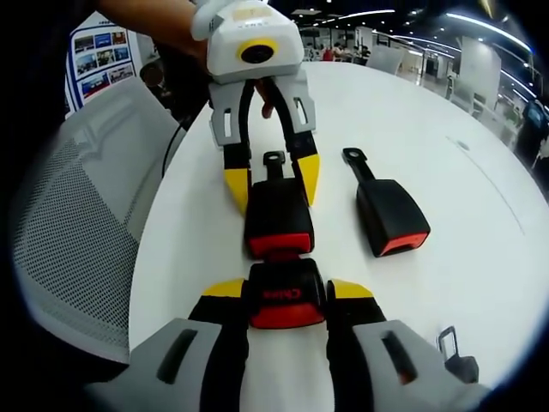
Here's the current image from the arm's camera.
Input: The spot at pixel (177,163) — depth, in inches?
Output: 10.2 in
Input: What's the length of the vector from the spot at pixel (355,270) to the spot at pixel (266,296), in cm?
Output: 7.5 cm
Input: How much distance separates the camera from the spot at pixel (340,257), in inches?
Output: 5.4 in
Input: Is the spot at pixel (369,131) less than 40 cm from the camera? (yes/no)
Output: yes
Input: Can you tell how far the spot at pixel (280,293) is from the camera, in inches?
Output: 3.8 in
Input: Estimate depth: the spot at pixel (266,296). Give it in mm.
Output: 96 mm
